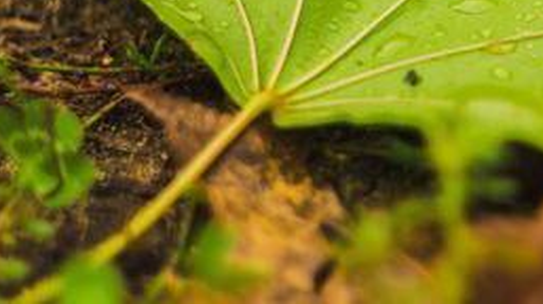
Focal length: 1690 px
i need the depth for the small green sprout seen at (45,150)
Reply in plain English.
In this image, the depth of the small green sprout seen at (45,150) is roughly 21.4 cm.

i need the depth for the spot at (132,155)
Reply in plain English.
In this image, the depth of the spot at (132,155) is roughly 23.7 cm.

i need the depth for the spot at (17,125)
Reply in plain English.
In this image, the depth of the spot at (17,125) is roughly 21.4 cm.

